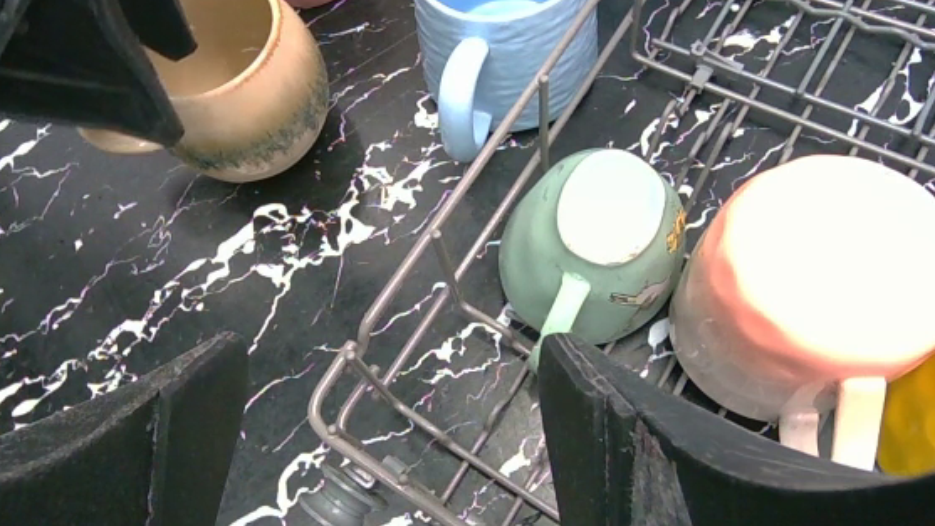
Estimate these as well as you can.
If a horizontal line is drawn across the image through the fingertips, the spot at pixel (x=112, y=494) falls below it.
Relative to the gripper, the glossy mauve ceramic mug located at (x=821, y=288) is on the right.
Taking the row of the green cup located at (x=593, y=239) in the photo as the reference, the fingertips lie below it.
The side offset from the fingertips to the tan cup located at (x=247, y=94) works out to 7.7 cm left.
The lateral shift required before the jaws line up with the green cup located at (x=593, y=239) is 7.6 cm right.
